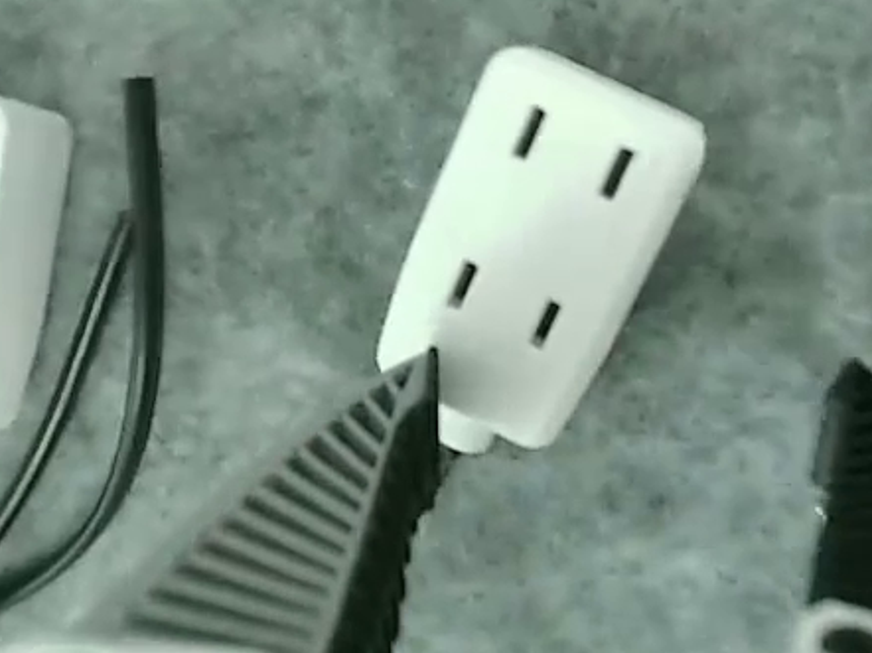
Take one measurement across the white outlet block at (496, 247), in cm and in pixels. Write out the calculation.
Real size: about 3.0 cm
Edge pixels: (423, 214), (629, 309)
Size in pixels = sqrt((629 - 423)^2 + (309 - 214)^2) = 227 px
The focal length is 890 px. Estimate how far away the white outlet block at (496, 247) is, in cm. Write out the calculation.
Distance = focal length * real size / size in pixels = 890 * 3.0 / 227 = 11.8 cm
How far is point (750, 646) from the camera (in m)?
0.138
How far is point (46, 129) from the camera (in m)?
0.130
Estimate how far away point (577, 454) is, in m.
0.137
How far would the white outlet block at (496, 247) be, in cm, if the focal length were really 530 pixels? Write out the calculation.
Distance = focal length * real size / size in pixels = 530 * 3.0 / 227 = 7.0 cm
